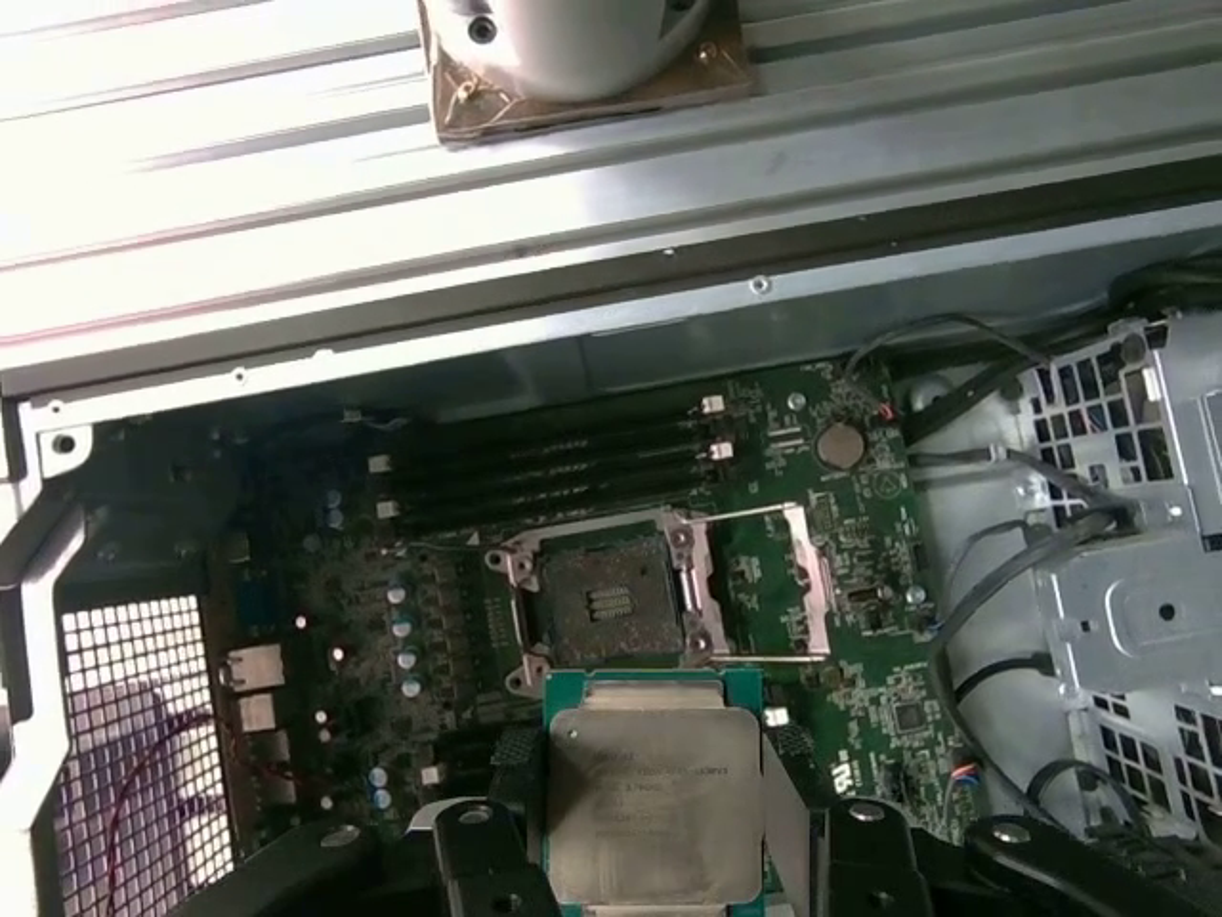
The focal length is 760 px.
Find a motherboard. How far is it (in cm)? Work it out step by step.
Pixel: (718, 524)
Edges: (285, 662), (932, 595)
Size in pixels = √((932 - 285)² + (662 - 595)²) = 650 px
Physical size ≈ 28.4 cm
Distance from the camera = focal length × physical size / size in pixels = 760 × 28.4 / 650 = 33.2 cm
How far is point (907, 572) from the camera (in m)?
0.34
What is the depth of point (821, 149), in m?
0.37
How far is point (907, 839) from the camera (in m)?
0.10
